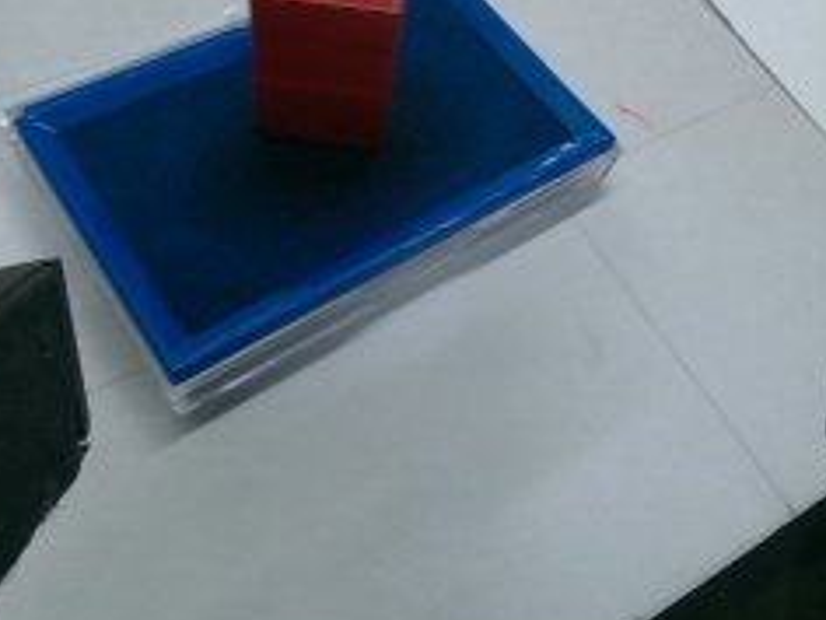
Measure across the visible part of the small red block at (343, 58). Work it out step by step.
Physical size ≈ 3.2 cm
Edge pixels: (252, 47), (398, 65)
Size in the image = √((398 − 252)² + (65 − 47)²) = 147 px
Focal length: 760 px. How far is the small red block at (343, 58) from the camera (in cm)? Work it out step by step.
Distance from the camera = focal length × physical size / size in the image = 760 × 3.2 / 147 = 16.5 cm
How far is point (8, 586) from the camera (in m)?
0.156
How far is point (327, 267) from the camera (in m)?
0.179
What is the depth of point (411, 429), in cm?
18.1
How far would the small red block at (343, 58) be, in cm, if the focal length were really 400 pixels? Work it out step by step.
Distance from the camera = focal length × physical size / size in the image = 400 × 3.2 / 147 = 8.7 cm
